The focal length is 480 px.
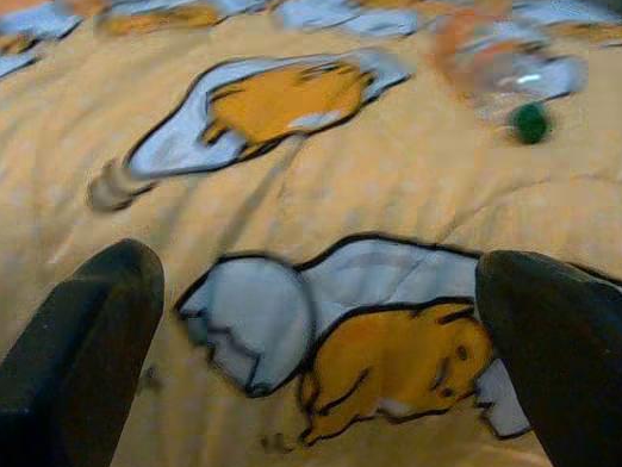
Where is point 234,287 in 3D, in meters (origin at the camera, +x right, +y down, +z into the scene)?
(-0.045, 0.031, 0.276)

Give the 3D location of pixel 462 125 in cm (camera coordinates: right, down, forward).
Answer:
(10.5, -7.4, 33.6)

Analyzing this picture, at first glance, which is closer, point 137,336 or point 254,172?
point 137,336

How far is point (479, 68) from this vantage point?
40.0 centimetres

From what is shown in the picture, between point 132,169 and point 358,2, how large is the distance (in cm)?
39.4

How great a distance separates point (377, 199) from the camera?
288mm

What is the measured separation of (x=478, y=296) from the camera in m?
0.108

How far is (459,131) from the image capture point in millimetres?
331

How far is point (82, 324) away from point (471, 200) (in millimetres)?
262

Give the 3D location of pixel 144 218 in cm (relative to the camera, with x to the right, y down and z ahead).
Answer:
(-9.7, -0.8, 27.5)

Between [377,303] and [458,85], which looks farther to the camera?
[458,85]

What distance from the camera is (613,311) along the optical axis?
0.074m

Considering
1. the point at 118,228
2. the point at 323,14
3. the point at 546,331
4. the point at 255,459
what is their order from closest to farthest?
the point at 546,331
the point at 118,228
the point at 255,459
the point at 323,14

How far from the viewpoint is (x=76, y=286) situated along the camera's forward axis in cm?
7.4

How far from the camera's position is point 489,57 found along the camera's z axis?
1.338 ft

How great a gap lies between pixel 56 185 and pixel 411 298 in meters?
0.221

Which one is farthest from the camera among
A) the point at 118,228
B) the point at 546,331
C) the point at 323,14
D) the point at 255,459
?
the point at 323,14

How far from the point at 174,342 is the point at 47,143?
0.148 metres

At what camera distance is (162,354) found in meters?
0.286

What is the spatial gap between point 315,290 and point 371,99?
15.5cm

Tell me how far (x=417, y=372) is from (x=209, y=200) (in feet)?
0.528

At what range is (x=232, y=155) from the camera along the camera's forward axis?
29.6cm
